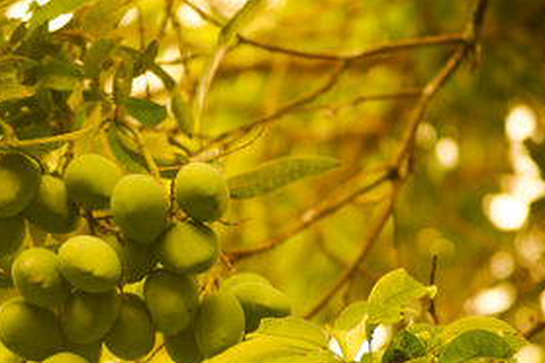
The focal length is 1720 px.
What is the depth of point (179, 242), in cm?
168.1
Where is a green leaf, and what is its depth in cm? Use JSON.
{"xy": [277, 175], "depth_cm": 184.5}
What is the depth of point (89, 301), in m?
1.686
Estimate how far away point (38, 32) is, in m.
1.886
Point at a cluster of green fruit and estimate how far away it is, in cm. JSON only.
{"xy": [97, 271], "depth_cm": 163.3}
